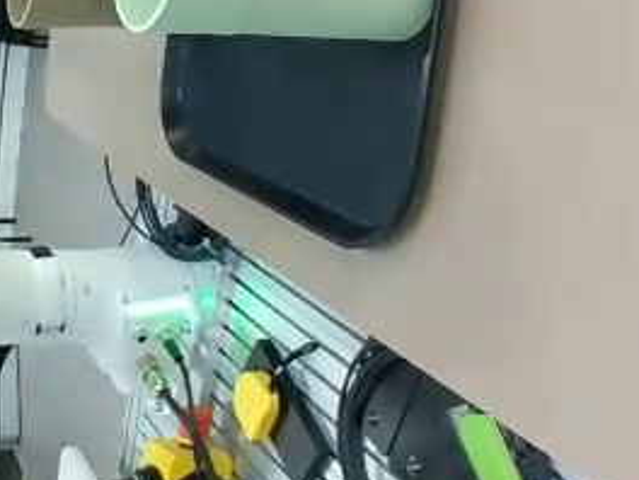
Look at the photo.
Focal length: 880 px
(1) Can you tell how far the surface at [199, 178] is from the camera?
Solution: ~28.0 in
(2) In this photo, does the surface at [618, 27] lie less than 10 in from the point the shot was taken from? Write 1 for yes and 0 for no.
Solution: 0
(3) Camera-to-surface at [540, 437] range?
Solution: ~16.1 in
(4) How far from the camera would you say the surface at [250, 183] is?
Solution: ~24.5 in
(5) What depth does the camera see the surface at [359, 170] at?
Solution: ~20.7 in
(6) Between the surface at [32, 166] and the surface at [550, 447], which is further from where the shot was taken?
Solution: The surface at [32, 166]
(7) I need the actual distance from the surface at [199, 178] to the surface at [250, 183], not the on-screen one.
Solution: ~4.0 in
